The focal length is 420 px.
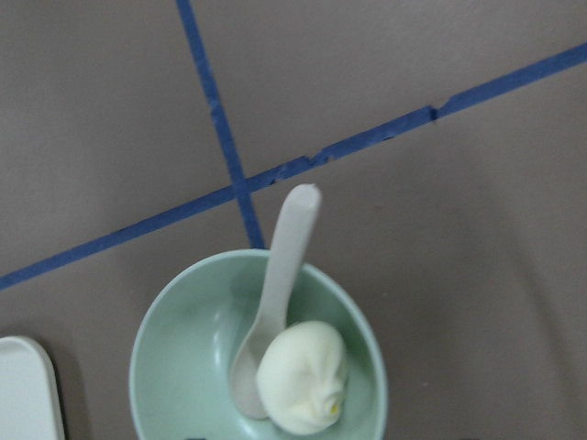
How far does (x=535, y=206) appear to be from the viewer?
0.760 feet

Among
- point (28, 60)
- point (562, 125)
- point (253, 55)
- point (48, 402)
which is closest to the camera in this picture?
point (562, 125)

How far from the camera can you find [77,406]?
0.30m

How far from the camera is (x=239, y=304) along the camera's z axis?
255 millimetres

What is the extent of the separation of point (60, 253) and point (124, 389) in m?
0.11

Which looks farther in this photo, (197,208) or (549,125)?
(197,208)

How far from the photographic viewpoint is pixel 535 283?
0.23 meters

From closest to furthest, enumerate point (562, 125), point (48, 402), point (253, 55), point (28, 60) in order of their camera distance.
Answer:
point (562, 125) < point (253, 55) < point (48, 402) < point (28, 60)

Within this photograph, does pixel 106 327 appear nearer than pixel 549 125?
No

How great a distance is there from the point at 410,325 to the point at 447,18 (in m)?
0.18

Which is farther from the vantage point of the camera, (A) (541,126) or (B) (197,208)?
(B) (197,208)

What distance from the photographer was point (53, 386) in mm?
306

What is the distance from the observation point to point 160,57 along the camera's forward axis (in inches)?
11.90

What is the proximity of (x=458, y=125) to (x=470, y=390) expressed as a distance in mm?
150

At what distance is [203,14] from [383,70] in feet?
0.44

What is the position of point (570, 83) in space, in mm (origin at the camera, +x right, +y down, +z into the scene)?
(150, -73, 230)

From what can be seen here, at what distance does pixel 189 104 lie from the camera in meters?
0.29

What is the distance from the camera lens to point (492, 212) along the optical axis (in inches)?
9.34

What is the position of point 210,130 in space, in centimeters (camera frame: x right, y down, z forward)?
(-5.7, -6.0, 28.8)

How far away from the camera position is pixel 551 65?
23.3 centimetres

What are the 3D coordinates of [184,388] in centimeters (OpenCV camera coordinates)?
(-6.4, 9.9, 24.7)

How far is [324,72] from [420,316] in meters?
0.16

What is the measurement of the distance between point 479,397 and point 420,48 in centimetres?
20.4
